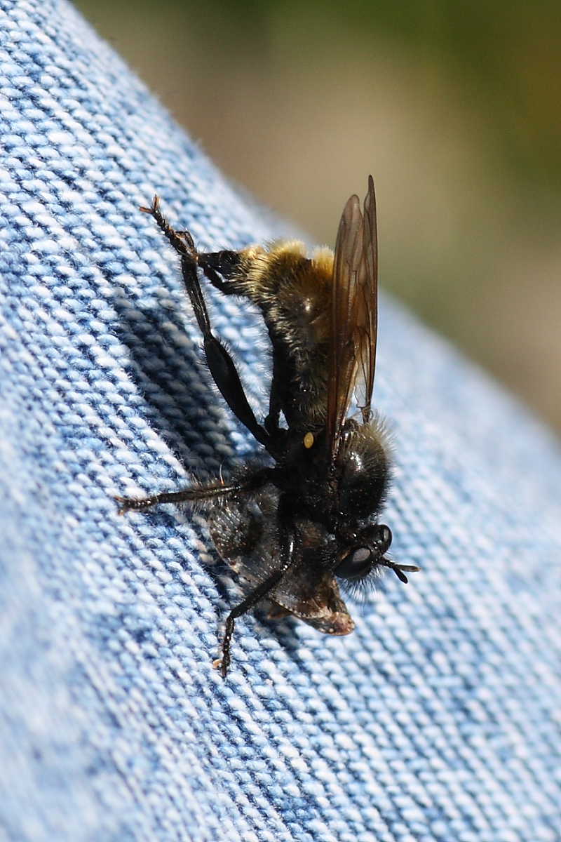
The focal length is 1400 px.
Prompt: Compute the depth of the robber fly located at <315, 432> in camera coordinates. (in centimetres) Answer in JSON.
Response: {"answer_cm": 7.5}

